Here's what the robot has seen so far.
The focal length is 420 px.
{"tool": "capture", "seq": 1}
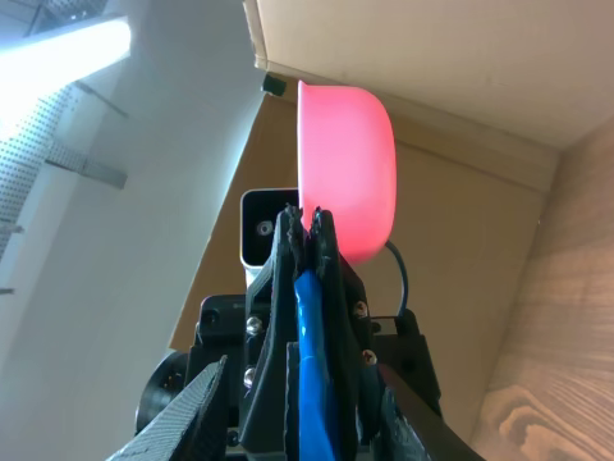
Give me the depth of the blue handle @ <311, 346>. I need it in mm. 98
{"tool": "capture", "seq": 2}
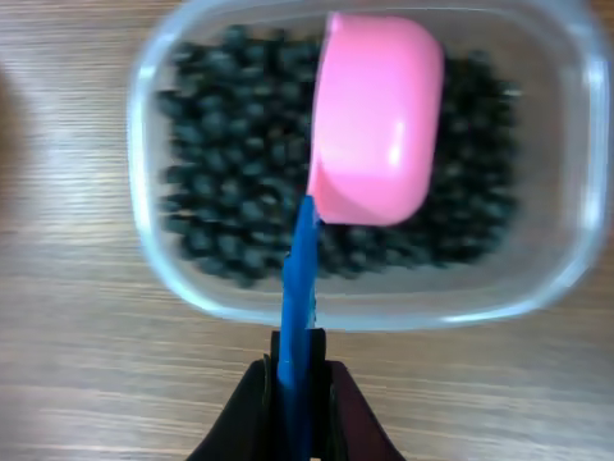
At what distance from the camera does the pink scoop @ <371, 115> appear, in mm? 122
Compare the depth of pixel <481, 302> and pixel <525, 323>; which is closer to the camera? pixel <481, 302>
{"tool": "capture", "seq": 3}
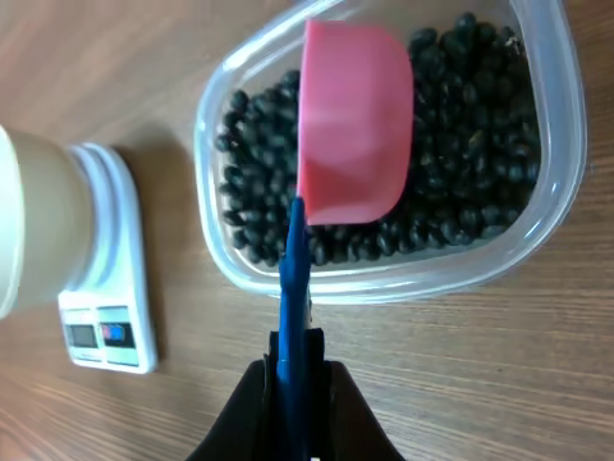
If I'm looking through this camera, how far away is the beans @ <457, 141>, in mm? 176
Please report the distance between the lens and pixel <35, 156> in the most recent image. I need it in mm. 315
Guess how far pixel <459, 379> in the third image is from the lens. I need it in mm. 205
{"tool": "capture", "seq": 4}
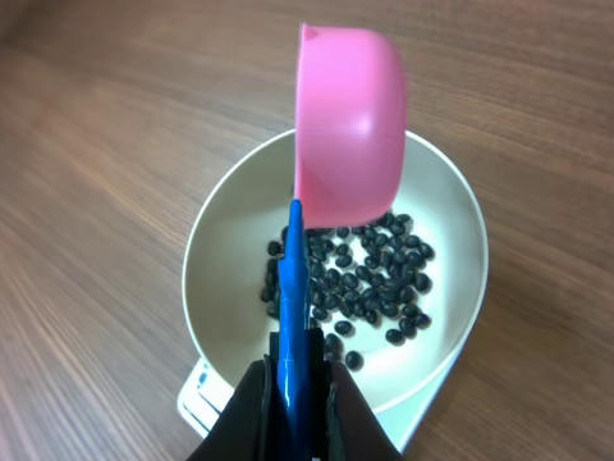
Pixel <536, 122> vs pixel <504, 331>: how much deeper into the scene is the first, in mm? 45
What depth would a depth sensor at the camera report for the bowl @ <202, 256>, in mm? 258
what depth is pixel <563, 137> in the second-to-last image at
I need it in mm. 116
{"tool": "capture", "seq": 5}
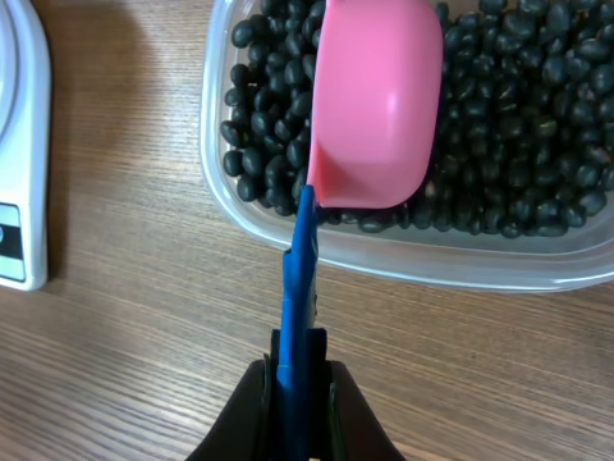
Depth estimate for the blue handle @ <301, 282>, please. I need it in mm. 89
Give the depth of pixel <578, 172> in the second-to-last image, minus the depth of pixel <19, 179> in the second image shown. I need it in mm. 67
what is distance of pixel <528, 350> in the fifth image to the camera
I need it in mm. 188
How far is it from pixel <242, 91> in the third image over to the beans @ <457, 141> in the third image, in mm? 103
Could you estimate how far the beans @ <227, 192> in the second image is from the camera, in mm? 148
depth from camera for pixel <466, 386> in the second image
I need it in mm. 220
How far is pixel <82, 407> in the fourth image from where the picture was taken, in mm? 358
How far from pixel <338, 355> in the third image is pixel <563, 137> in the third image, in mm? 175
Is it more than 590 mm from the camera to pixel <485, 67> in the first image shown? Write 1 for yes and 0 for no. 1
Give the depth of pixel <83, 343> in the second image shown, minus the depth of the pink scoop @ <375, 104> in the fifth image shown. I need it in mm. 114
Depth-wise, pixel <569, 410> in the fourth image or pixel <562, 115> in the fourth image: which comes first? pixel <569, 410> in the fourth image
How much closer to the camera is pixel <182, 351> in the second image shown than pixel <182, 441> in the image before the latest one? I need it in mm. 88
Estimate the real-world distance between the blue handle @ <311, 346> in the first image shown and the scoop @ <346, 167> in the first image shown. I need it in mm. 69
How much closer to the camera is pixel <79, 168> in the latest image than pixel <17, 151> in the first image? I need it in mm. 1467
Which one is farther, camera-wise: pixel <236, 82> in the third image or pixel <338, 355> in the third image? pixel <338, 355> in the third image
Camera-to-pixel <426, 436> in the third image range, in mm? 216
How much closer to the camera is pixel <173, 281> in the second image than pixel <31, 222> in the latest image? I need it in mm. 129
